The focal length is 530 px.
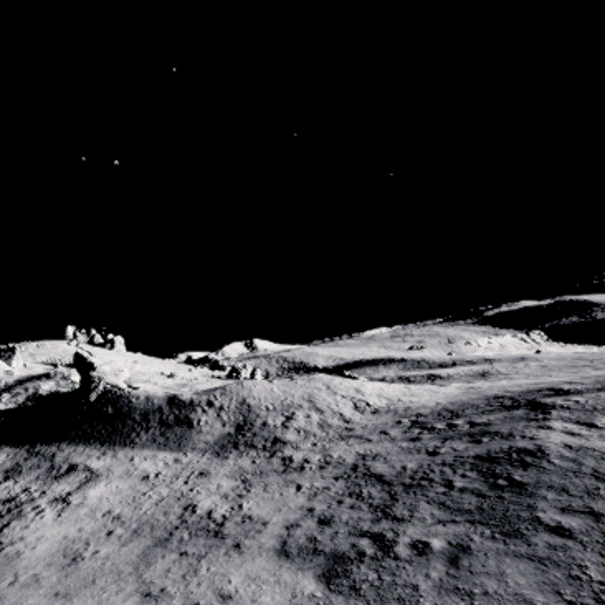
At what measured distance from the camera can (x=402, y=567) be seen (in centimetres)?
976

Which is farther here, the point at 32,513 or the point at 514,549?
the point at 32,513

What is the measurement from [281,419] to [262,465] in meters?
7.07

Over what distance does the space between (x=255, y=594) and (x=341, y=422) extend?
705 inches

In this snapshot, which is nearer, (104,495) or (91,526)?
(91,526)

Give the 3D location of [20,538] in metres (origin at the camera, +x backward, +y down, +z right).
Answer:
(-16.78, 7.85, -9.23)

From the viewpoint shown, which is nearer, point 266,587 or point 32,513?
point 266,587

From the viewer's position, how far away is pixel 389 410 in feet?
93.9

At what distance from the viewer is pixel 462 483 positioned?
13654 mm

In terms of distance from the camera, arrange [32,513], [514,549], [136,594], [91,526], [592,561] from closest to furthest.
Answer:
[592,561] < [514,549] < [136,594] < [91,526] < [32,513]

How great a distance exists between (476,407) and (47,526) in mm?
17895

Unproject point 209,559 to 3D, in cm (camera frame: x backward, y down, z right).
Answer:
(-1204, 619, -221)

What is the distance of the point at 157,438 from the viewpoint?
28.0m

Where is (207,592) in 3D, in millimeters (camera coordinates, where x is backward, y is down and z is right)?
(-10144, 5917, -1913)

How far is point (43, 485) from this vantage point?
23664mm

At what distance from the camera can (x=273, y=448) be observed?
23.8 metres

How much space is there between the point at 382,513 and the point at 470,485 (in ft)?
8.12

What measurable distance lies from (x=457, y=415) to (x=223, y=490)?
10688 millimetres

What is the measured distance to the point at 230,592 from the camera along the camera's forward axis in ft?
32.8

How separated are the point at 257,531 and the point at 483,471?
6.36m

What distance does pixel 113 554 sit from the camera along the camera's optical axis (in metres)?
13.7

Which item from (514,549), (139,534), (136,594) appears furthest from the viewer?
(139,534)

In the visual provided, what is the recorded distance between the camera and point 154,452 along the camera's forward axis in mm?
26309
